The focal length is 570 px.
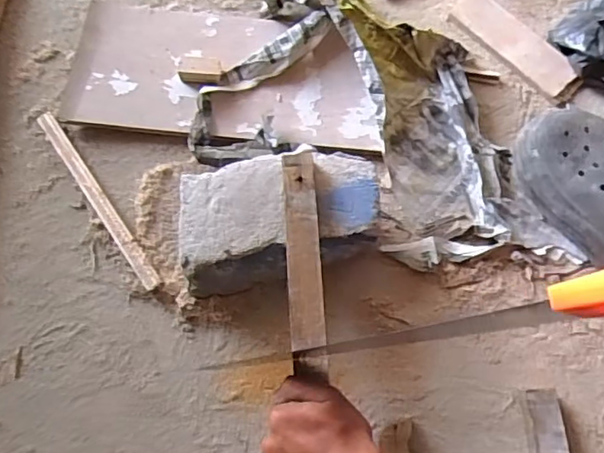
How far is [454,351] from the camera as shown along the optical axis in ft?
1.912

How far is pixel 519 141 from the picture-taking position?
0.624 metres

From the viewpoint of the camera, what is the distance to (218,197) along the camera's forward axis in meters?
0.572

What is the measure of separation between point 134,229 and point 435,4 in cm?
48.2

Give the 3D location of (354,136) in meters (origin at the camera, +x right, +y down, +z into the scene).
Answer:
(0.061, -0.106, 0.668)

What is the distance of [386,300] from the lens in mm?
604

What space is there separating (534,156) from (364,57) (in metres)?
0.216

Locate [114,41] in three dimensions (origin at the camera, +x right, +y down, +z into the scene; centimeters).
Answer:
(-23.5, -23.1, 70.9)

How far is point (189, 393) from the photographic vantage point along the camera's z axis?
0.574 meters

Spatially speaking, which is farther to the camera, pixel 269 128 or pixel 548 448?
pixel 269 128

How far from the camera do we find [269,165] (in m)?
0.588

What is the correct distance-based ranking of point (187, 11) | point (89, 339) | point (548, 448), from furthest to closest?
point (187, 11) > point (89, 339) > point (548, 448)

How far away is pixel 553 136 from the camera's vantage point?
0.594 meters

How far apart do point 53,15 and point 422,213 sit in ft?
1.796

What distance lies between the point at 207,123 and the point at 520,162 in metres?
0.358

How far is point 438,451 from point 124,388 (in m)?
0.318

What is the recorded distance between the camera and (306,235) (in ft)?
1.750

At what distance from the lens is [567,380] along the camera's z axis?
0.570m

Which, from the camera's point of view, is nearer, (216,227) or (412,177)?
(216,227)

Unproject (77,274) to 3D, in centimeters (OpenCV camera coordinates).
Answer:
(-24.6, 5.2, 62.2)

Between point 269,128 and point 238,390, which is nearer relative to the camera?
point 238,390

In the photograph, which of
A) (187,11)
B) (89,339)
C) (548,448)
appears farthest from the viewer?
(187,11)

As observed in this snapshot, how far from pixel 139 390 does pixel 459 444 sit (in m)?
0.322
